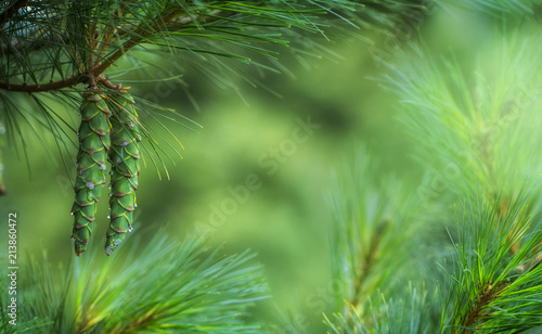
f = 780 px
Q: Tell me: point (123, 215) or point (363, 212), which is nearer the camera? Return JSON.
A: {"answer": "point (123, 215)"}
Q: Please tell me whether the green pine cone at pixel (89, 165) or point (532, 133) is farther from the camera. Return JSON.
A: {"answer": "point (532, 133)"}
Q: What is the distance between the camera and point (87, 115)? Report lengths in centimeters. Return JSON.
A: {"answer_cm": 61.5}
Q: Between the green pine cone at pixel (89, 165) and point (123, 215), how far is it? Report lengths in centimeters. Return JSON.
A: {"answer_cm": 4.8}
Q: From point (87, 115), how far is point (363, 212)? Report lengths in centimeters. Return JSON.
A: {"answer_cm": 36.0}
